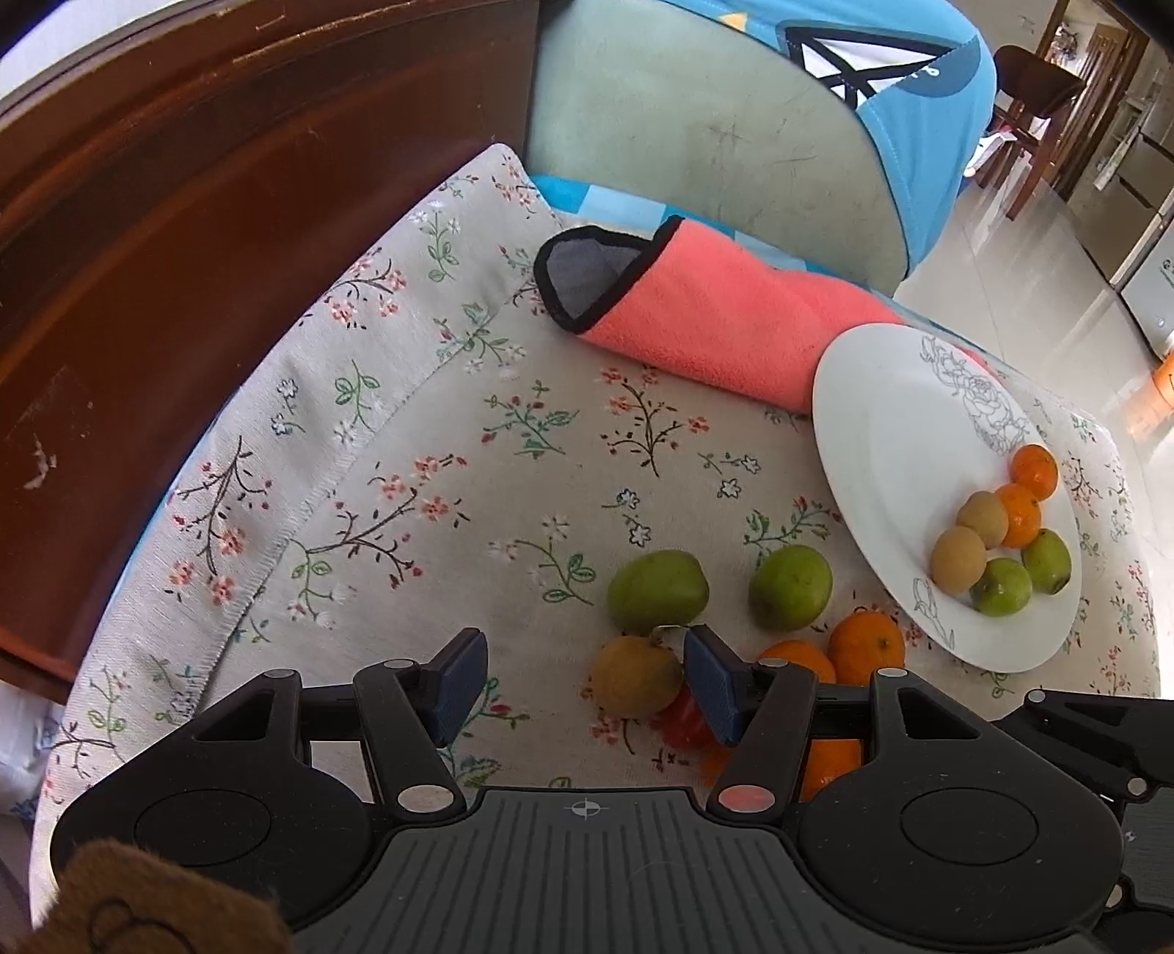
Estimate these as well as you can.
1. Dragging the green fruit at (792, 581) to the right in the image: away from the centre or toward the centre?
Away from the centre
2. If this photo were rotated 90 degrees clockwise, would the green fruit at (792, 581) end up nearer the top or bottom?
Bottom
